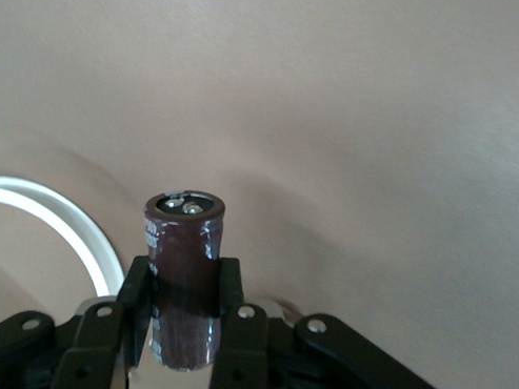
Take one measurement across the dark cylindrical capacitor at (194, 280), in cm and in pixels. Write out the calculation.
Physical size: about 2.4 cm
Endpoints: (153, 280), (218, 280)
Apparent size = 218 - 153 = 65 px
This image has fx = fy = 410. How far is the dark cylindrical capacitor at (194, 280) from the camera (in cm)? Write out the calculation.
Distance = focal length * physical size / apparent size = 410 * 2.4 / 65 = 15.1 cm
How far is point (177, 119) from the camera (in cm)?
24.3
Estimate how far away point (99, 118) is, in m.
0.252
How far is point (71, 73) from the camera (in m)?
0.250
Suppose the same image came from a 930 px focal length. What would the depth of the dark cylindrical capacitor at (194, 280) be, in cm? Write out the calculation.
Distance = focal length * physical size / apparent size = 930 * 2.4 / 65 = 34.3 cm
